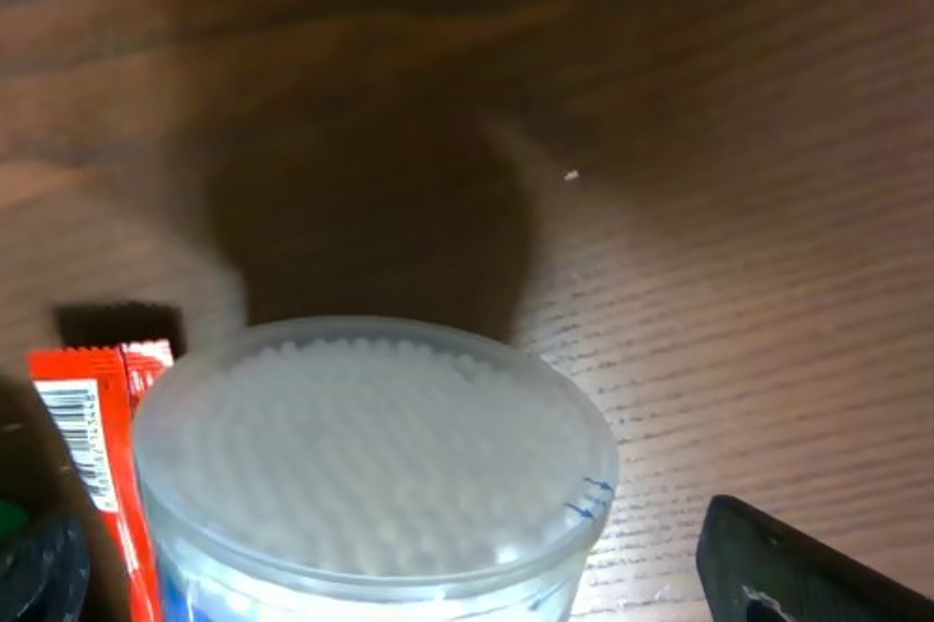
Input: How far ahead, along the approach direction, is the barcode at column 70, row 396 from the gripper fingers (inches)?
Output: 1.9in
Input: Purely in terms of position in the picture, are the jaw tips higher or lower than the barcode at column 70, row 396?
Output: Lower
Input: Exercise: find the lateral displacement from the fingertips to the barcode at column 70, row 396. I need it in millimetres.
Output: Left 72mm
